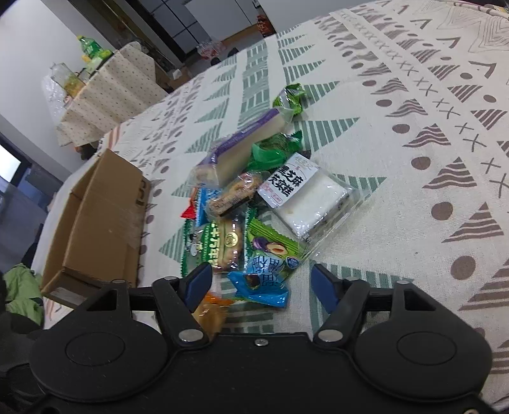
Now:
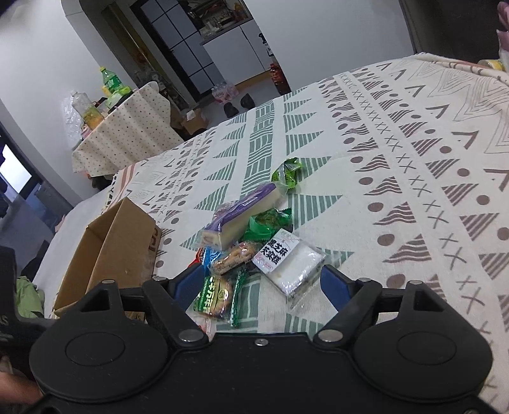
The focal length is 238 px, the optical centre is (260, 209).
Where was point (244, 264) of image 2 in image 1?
[249, 200]
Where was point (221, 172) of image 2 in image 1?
[213, 112]
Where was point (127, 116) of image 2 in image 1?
[109, 78]
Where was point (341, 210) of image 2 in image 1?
[361, 133]
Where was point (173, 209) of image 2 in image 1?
[162, 157]
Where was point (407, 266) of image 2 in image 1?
[451, 192]
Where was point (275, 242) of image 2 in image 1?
[288, 169]
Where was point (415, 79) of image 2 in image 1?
[420, 13]
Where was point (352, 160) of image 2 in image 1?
[364, 83]
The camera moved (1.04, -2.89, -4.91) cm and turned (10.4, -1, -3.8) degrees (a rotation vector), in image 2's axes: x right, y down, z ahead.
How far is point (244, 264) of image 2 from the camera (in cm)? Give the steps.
Same point in image 1: (249, 200)
Lens distortion: small
With the camera's turn undone = (249, 200) rotated by (-10.4, 1, 3.8) degrees = (252, 243)
Parallax in y = 243 - 264 = -21 px
Pixels from centre = 243 - 209 = 34 px
Depth = (focal length * move down - pixels from centre * move ahead) / parallax = (238 * (-2.89) - 34 * (-4.91)) / (-21) = (-687.82 - (-166.94)) / (-21) = -520.88 / (-21) = 24.8 cm
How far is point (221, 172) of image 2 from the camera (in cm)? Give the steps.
Same point in image 1: (213, 112)
Lens distortion: too large to triangulate
Depth ≈ 47.0 cm
